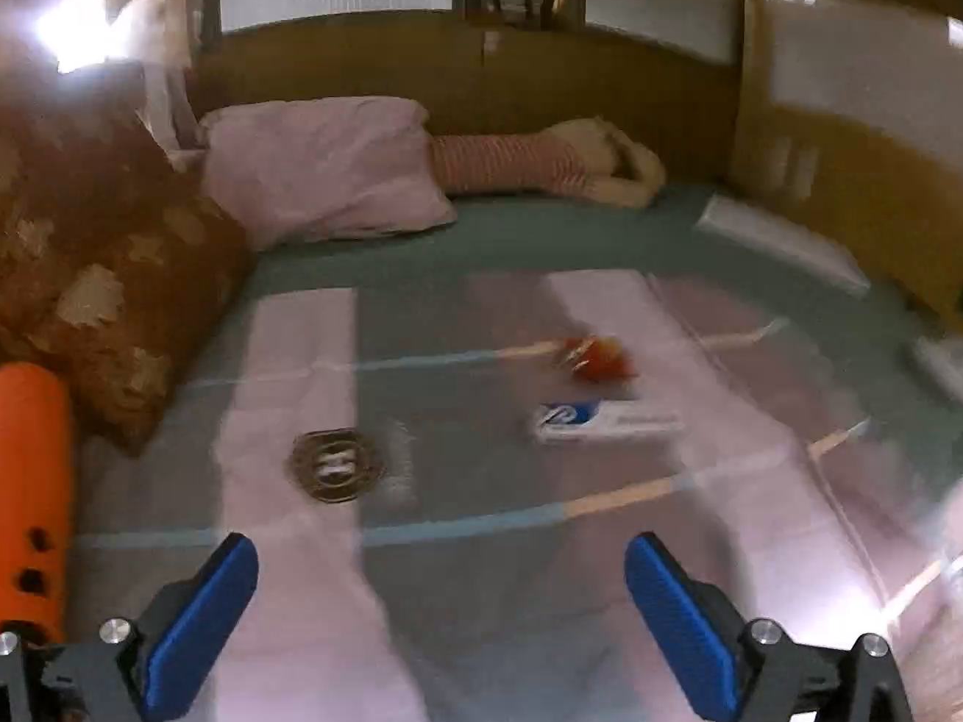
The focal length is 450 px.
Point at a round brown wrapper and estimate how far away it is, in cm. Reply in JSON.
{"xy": [337, 460], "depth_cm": 36.5}
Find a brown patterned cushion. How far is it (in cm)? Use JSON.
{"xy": [68, 254], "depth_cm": 31.9}
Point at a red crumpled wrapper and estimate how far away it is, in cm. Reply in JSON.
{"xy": [598, 361], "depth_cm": 42.0}
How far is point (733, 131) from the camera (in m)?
1.219
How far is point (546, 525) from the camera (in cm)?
31.5
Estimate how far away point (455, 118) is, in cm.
113.4
